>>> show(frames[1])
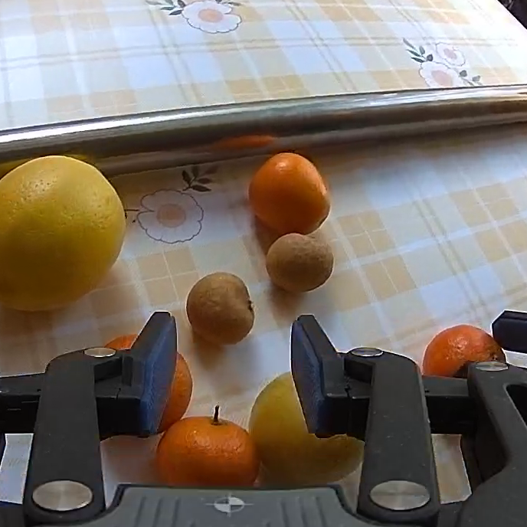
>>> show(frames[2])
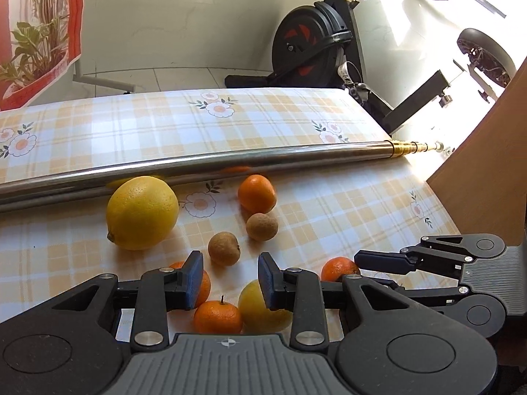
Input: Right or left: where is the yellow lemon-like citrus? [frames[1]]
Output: Left.
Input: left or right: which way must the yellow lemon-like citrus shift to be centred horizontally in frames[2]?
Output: Right.
